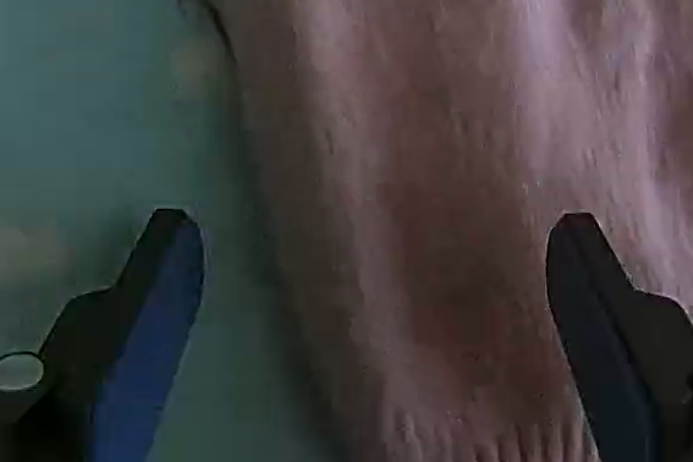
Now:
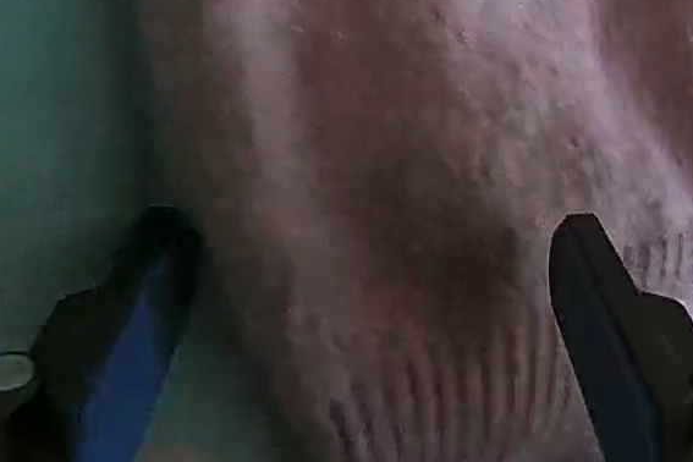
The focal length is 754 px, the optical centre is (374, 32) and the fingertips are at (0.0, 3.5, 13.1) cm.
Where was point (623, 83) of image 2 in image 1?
[676, 200]
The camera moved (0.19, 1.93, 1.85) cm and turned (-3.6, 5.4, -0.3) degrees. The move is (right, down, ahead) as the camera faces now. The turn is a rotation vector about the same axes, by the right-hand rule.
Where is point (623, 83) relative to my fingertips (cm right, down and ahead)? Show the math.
Match in image 1: (676, 200)
Lens distortion: too large to triangulate
Estimated depth ≈ 16.3 cm
Right of the camera ≈ 5.6 cm
Down from the camera ≈ 1.2 cm
Offset = (right, down, depth) − fingertips = (5.6, 1.2, 16.3) − (0.0, 3.5, 13.1) = (5.6, -2.3, 3.2) cm
If I closed now, would that point be between the fingertips? no
